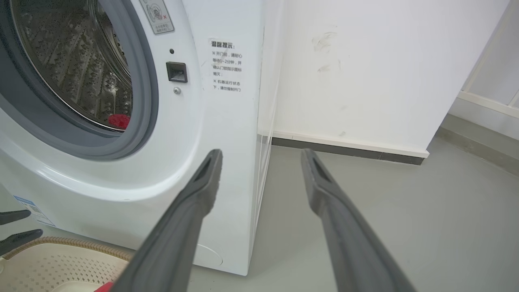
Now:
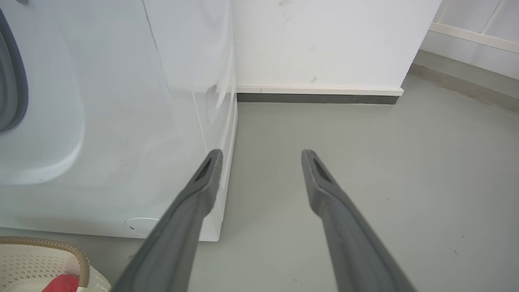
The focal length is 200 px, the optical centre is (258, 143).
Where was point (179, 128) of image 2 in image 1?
[253, 181]
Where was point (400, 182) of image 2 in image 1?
[423, 244]
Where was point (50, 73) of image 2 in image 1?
[174, 132]
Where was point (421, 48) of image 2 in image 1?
[450, 112]
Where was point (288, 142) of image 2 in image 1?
hidden
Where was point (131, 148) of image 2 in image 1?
hidden
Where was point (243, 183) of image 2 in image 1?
[272, 223]
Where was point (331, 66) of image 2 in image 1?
[360, 125]
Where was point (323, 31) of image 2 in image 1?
[355, 95]
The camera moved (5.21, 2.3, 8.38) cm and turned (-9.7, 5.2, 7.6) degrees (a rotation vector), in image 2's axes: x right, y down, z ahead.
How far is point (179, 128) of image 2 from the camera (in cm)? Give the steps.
Same point in image 1: (253, 181)
Lens distortion: small
With the camera's turn undone = (253, 181) rotated by (9.7, -5.2, -7.6) degrees = (238, 148)
Disparity in x = 238 - 179 = 59 px
Pixels from centre = 238 - 258 = -20 px
Depth = (focal length * move right - pixels from centre * move ahead) / disparity = (200 * 5.21 - (-20) * 8.38) / 59 = (1042 - (-167.6)) / 59 = 1209.6 / 59 = 20.5 cm
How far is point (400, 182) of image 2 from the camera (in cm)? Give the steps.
Same point in image 1: (423, 244)
Lens distortion: too large to triangulate
Estimated depth: about 57.4 cm
